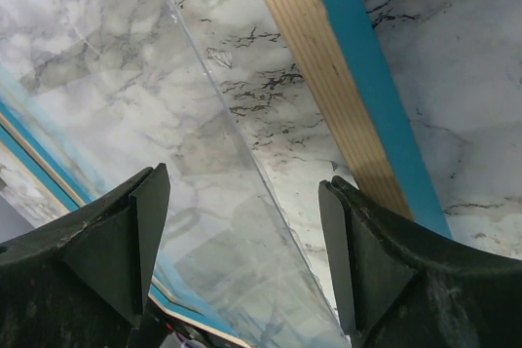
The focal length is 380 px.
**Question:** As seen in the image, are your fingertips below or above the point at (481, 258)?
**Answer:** above

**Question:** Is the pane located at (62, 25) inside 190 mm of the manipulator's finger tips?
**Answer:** yes

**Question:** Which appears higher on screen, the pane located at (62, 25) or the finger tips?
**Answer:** the pane located at (62, 25)

